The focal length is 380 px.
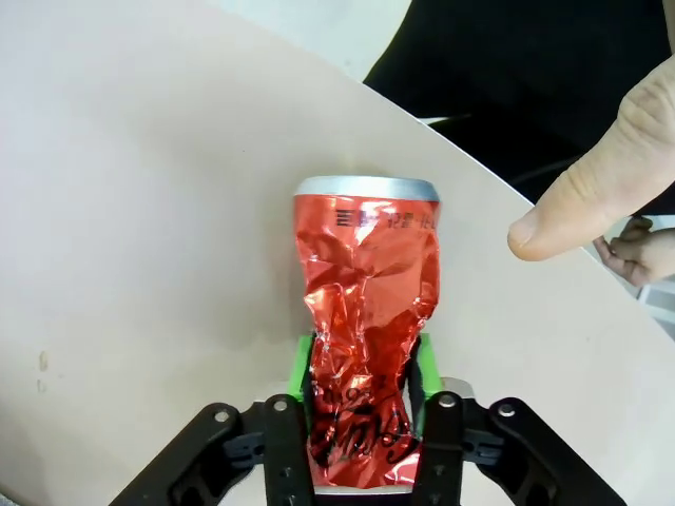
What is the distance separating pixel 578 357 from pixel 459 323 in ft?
0.35

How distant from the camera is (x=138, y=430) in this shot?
145 mm

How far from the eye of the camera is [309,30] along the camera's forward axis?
0.93 metres

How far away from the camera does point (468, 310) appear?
7.10 inches

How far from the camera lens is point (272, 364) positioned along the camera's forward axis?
6.20 inches

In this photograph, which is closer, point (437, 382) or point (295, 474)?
point (295, 474)

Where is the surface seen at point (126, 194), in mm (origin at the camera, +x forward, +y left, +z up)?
(133, 86, 26)

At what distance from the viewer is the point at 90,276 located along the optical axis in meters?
0.13

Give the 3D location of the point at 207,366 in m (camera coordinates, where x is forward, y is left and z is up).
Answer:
(0.150, 0.057, -0.045)

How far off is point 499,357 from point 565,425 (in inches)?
3.87

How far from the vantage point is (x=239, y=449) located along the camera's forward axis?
0.314 feet

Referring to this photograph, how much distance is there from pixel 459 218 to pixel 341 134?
67 mm

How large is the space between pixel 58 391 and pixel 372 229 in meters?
0.16

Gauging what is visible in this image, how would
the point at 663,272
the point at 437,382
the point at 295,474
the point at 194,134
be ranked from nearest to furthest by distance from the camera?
the point at 295,474 < the point at 437,382 < the point at 194,134 < the point at 663,272

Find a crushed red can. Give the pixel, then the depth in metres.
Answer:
[366, 337], 0.123 metres

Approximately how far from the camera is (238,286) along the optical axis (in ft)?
0.49

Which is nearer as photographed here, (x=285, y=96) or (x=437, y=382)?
(x=437, y=382)

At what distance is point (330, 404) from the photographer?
12.4cm
